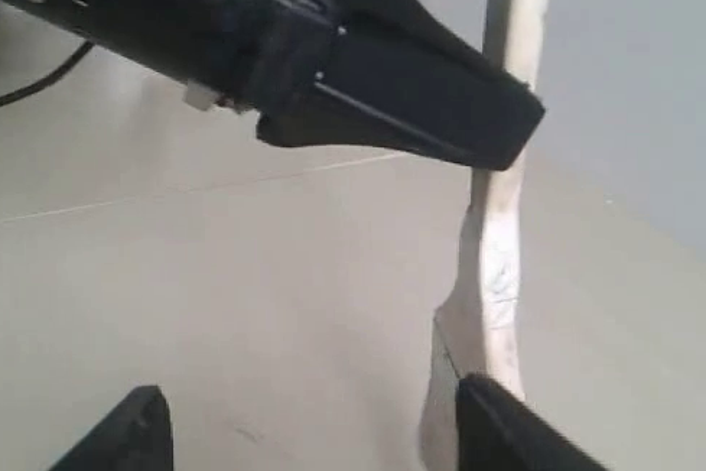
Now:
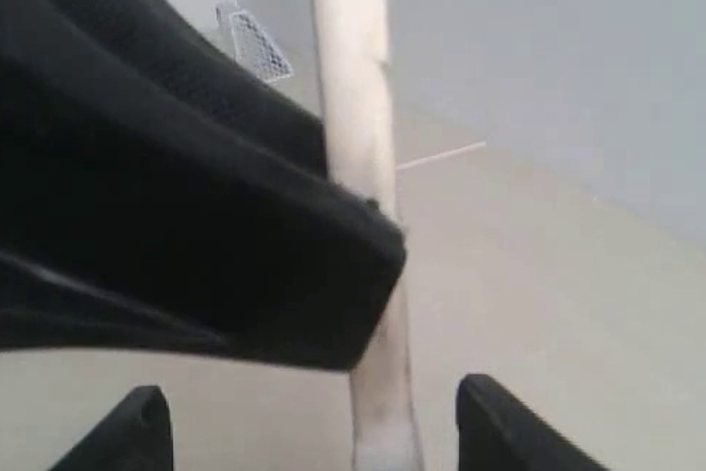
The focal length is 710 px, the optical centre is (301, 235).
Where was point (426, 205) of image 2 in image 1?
[454, 190]
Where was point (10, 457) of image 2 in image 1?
[70, 382]
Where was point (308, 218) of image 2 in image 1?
moved
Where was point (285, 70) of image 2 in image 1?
hidden
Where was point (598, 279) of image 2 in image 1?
[616, 276]
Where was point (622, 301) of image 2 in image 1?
[638, 298]
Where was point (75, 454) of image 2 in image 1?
on the gripper
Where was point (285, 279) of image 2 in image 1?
moved
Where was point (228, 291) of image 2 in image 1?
moved
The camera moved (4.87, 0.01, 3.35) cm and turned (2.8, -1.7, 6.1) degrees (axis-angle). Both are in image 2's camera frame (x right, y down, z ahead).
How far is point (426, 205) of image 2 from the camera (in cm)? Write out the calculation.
Same point in image 1: (454, 190)
Lens distortion: small
With the camera's turn undone = (454, 190) rotated by (-2.8, 1.7, -6.1) degrees = (472, 207)
Parallax in x = 472 − 426 = 46 px
Pixels from centre = 472 − 301 = 171 px
Depth = (focal length × move right − pixels from centre × move ahead) ÷ parallax = (710 × 4.87 − 171 × 3.35) ÷ 46 = (3457.7 − 572.85) ÷ 46 = 2884.85 ÷ 46 = 62.7 cm
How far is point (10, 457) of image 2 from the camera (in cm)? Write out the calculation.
Same point in image 1: (70, 382)
Lens distortion: small
With the camera's turn undone = (70, 382) rotated by (-2.8, 1.7, -6.1) degrees = (109, 440)
Parallax in x = 109 − 10 = 99 px
Pixels from centre = 109 − 301 = -192 px
Depth = (focal length × move right − pixels from centre × move ahead) ÷ parallax = (710 × 4.87 − (-192) × 3.35) ÷ 99 = (3457.7 − (-643.2)) ÷ 99 = 4100.9 ÷ 99 = 41.4 cm
